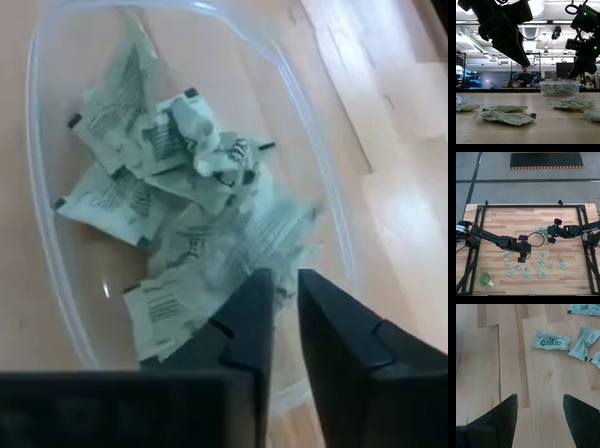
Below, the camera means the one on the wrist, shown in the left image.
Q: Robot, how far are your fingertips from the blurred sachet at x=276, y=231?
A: I'd put it at 0.036 m.
